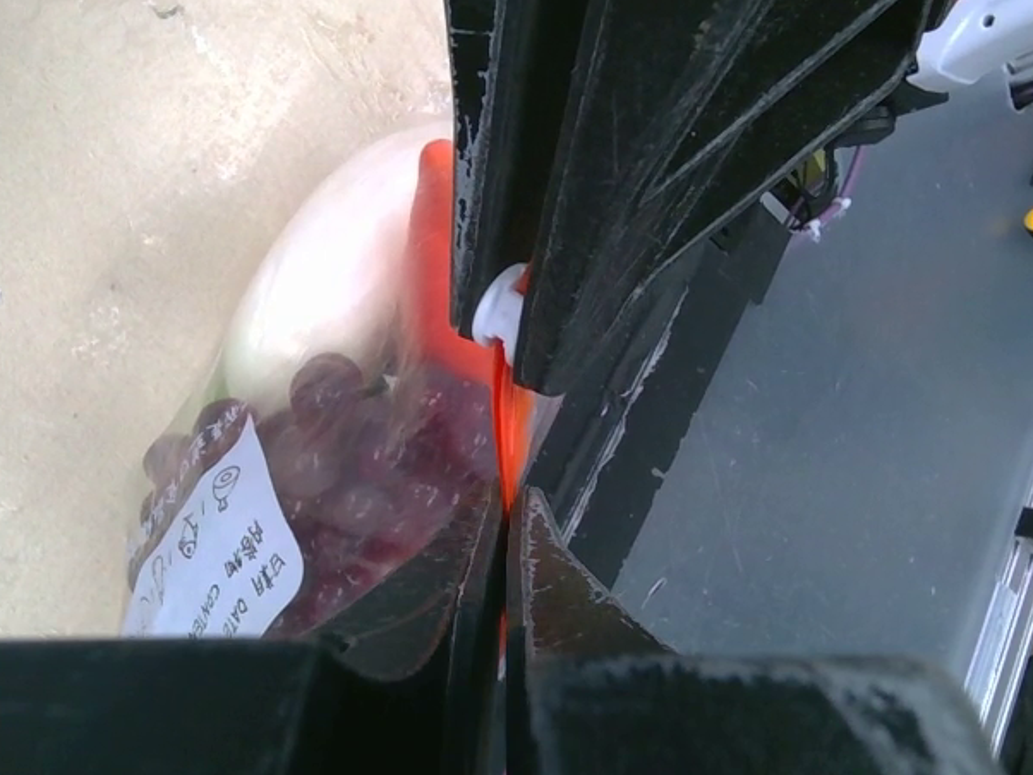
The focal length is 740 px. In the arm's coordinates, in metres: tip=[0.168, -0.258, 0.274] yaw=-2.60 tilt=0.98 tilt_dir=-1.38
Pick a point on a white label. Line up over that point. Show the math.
White label: at (220, 575)
Where the gripper would land: (391, 468)
Error right in the image: about -0.047 m
Error up in the image: about -0.027 m
Image right, in the arm's axes = (cos(yaw), sin(yaw)) = (cos(-2.60), sin(-2.60)) = (-0.857, -0.516)
Image up, in the arm's axes = (-sin(yaw), cos(yaw)) = (0.516, -0.857)
Move = error right * image right + error up * image up = -0.047 * (-0.857, -0.516) + (-0.027) * (0.516, -0.857) = (0.026, 0.047) m
Goal = tip + move = (0.168, -0.258) + (0.026, 0.047) = (0.194, -0.211) m
Length of the move = sqrt(0.026^2 + 0.047^2) = 0.054 m
Lined up before moving (within 0.02 m)? 0.054 >= 0.02, so no
